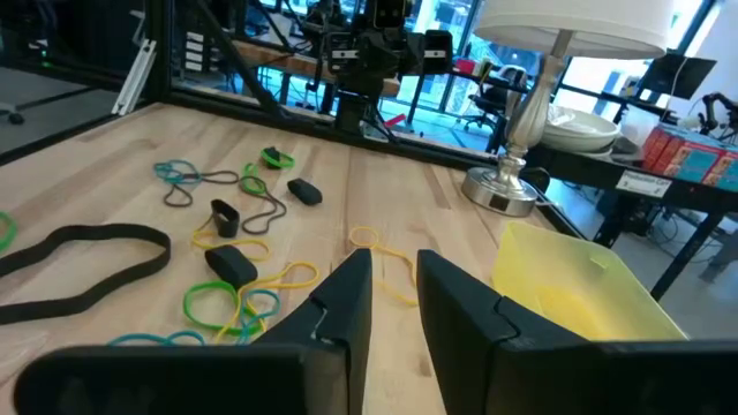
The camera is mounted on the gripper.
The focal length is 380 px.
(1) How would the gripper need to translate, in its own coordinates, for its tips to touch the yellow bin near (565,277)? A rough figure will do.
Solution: Right 9 inches / down 7 inches / forward 11 inches.
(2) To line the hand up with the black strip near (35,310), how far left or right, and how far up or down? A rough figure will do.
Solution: Left 9 inches / down 4 inches.
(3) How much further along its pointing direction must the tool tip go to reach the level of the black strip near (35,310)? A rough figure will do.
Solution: About 5 inches.
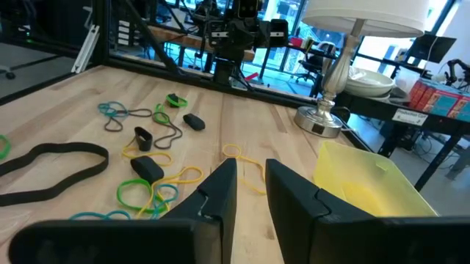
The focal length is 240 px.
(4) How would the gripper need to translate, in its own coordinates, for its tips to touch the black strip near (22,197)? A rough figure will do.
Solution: Left 9 inches / down 4 inches / forward 5 inches.
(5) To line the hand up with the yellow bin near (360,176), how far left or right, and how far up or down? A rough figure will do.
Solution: Right 9 inches / down 7 inches.
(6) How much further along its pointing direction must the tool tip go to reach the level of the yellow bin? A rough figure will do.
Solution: About 11 inches.
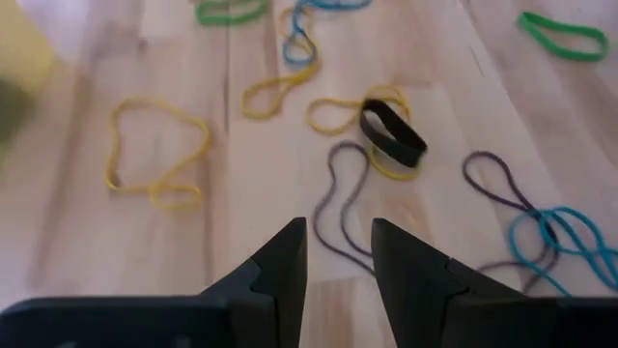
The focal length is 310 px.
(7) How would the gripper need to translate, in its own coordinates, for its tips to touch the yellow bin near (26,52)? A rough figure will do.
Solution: Left 10 inches / up 3 inches / forward 7 inches.
